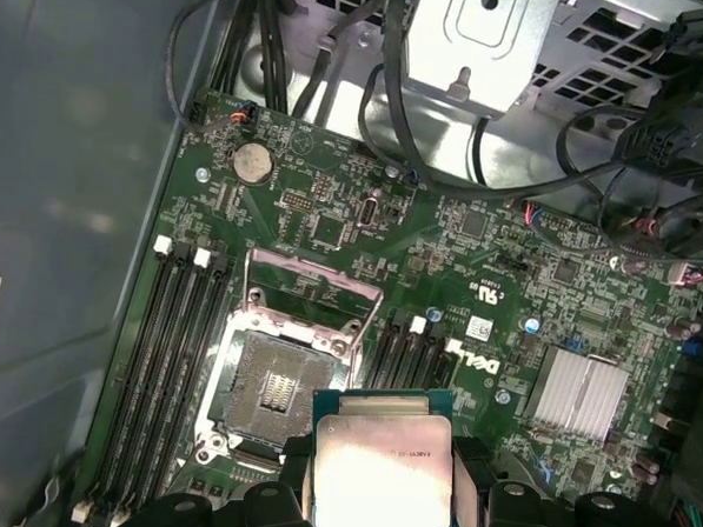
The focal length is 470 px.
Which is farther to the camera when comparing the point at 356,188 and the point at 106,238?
the point at 356,188

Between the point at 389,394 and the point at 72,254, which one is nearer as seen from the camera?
the point at 389,394

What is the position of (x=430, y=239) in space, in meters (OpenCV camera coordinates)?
(0.044, -0.013, 0.259)

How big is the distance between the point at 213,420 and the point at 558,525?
0.662 ft

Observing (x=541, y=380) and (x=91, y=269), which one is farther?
(x=541, y=380)

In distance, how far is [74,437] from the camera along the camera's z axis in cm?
25.2

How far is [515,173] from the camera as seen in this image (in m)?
0.27

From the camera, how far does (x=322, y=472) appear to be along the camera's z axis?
0.14 m

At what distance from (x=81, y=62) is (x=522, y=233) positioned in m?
0.22

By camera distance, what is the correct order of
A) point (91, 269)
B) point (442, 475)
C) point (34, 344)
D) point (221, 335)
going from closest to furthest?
1. point (442, 475)
2. point (34, 344)
3. point (91, 269)
4. point (221, 335)

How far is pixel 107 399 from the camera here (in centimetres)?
25.6

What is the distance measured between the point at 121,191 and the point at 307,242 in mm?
94

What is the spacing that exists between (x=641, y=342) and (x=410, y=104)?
19.3 cm

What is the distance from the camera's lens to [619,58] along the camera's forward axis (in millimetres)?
210

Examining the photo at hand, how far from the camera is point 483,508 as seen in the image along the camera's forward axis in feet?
0.35

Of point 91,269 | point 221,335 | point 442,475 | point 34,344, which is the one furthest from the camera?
point 221,335

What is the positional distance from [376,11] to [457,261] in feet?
0.45

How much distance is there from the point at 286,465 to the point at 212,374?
0.14 meters

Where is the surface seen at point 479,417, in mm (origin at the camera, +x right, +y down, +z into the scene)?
(74, 88, 264)

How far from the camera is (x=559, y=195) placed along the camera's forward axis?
0.893 ft

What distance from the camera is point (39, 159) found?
0.490 feet

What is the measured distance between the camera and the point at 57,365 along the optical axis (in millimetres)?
204

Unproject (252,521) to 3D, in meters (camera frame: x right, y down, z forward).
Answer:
(-0.020, 0.052, 0.091)
